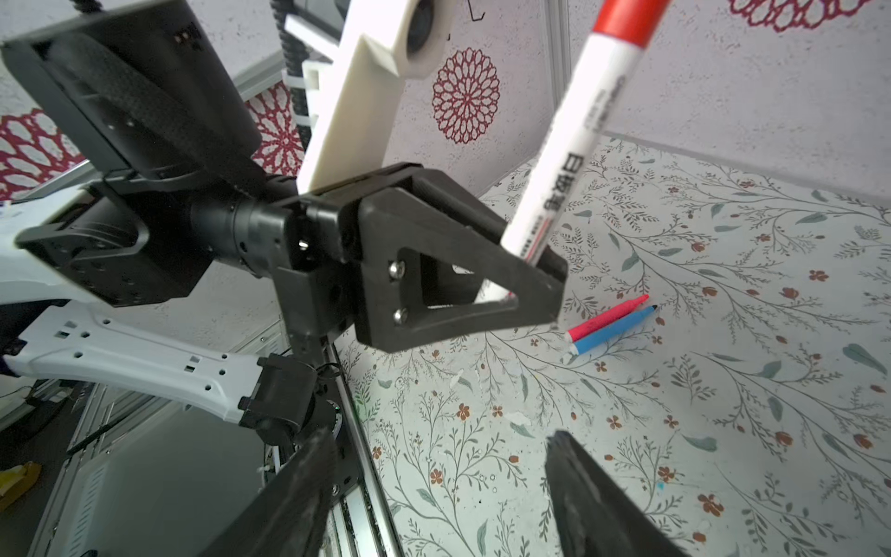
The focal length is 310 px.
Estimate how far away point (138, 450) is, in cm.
58.4
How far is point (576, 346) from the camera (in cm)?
40.5
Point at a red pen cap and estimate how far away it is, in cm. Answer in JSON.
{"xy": [629, 18], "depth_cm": 7.8}
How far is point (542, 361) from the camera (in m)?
0.420
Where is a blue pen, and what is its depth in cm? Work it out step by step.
Pixel: (632, 320)
Opposite edges: (572, 351), (657, 307)
Span in pixels = sqrt((657 - 572)**2 + (351 - 307)**2) = 96 px
Real span ~ 12.3 cm
Depth = focal length * real span / span in pixels = 310 * 12.3 / 96 = 39.7 cm
